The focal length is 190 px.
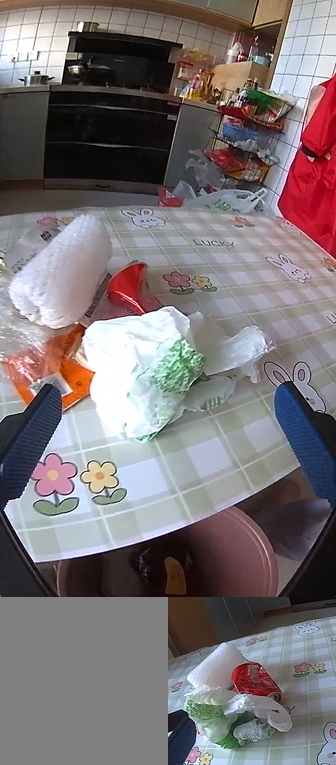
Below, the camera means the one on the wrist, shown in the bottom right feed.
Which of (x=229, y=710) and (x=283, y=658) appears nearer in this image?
(x=229, y=710)

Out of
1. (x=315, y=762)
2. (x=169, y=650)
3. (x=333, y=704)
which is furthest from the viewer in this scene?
(x=169, y=650)

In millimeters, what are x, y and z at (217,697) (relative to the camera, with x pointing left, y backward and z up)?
(50, -279, -23)

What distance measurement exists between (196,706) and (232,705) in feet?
0.168

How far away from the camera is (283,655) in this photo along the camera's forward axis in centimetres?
53.7

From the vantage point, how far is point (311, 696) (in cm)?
37.8

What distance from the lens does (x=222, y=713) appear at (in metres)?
0.295

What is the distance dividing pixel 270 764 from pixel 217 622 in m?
1.349

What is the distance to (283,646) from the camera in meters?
0.581

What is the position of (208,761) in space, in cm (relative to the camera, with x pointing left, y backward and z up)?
(8.5, -34.2, -15.2)

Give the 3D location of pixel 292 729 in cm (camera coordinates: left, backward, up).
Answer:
(-7.0, -33.2, -8.7)

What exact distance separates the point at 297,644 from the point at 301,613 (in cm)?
166.1

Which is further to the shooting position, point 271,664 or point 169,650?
point 169,650

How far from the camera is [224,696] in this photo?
282 mm

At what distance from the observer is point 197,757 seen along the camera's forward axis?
35.7 cm

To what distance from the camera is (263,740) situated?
1.109 ft

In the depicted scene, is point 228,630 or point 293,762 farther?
point 228,630

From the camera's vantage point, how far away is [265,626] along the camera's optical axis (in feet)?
6.668

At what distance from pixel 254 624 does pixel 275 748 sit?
183.3 cm

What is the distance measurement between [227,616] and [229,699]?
143.8 centimetres

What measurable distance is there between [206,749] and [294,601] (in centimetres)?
208.4

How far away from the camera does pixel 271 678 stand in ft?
1.550

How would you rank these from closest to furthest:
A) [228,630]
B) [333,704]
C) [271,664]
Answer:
[333,704] < [271,664] < [228,630]
